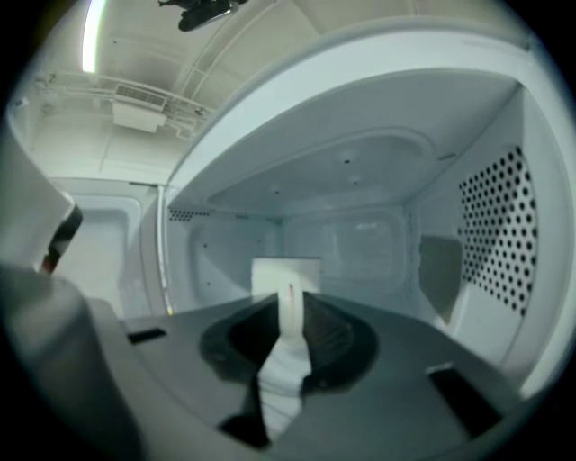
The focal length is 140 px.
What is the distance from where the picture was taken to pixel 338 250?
0.293 m

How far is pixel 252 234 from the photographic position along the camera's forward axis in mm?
284

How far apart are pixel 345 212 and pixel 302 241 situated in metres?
0.128

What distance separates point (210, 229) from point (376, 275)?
12.81 inches

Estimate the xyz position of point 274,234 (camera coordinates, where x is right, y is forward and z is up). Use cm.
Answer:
(-4.2, 34.0, -1.8)

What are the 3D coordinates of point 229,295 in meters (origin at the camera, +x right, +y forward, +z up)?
(-0.113, 0.223, -0.127)

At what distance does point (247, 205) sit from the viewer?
0.228 meters

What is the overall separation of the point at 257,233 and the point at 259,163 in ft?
0.778

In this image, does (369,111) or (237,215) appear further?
(237,215)

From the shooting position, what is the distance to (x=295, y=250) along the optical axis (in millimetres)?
356

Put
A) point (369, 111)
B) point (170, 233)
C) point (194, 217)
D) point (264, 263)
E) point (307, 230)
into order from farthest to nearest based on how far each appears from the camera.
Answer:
point (307, 230) → point (194, 217) → point (170, 233) → point (264, 263) → point (369, 111)

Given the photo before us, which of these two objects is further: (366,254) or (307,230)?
(307,230)

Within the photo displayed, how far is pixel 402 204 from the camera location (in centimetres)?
20.7

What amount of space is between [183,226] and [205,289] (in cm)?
10.6

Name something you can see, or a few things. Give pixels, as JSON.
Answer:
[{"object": "white cup", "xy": [286, 274]}, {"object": "perforated cavity wall", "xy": [496, 225]}]

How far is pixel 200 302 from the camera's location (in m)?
0.170

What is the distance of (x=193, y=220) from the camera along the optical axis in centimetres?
17.0

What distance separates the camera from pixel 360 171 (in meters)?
0.131
